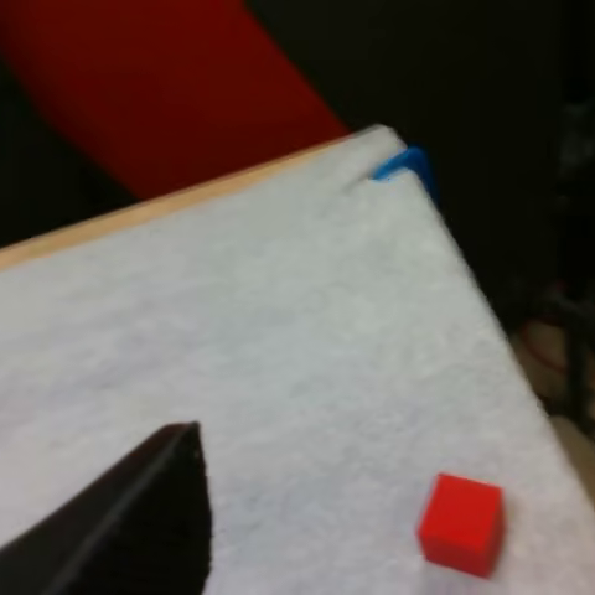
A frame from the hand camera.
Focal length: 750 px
[INFO] required jaw opening for the red cube: 47 millimeters
